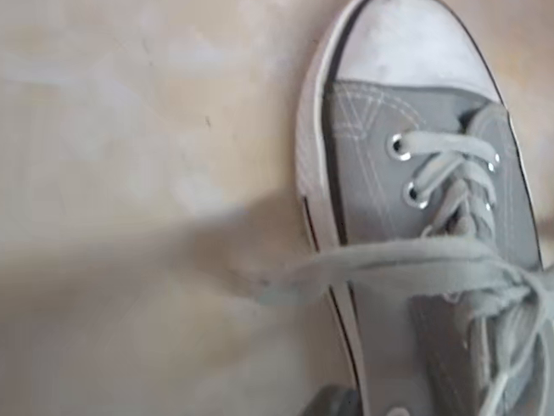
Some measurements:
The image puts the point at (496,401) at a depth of 14.1 cm.
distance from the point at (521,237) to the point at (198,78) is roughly 13.1 cm
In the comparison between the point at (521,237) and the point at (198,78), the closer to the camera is the point at (521,237).
